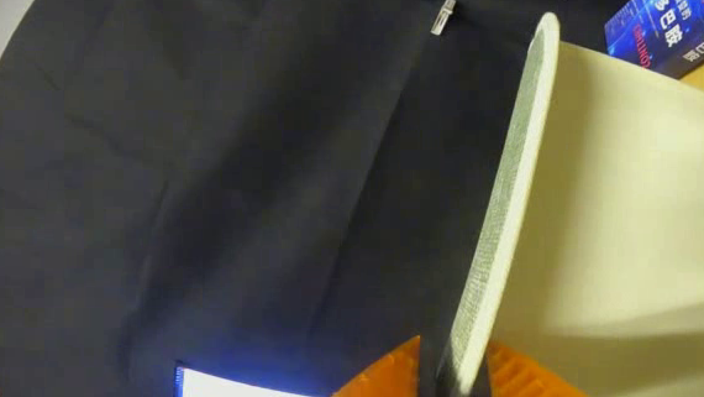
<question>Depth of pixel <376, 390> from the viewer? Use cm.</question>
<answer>around 10.6 centimeters</answer>
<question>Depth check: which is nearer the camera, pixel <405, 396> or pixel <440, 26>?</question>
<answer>pixel <405, 396></answer>
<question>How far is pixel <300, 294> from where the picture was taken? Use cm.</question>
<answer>around 82.1 centimeters</answer>
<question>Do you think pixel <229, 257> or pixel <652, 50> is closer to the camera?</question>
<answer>pixel <652, 50></answer>
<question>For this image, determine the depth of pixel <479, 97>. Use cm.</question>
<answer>around 84.8 centimeters</answer>
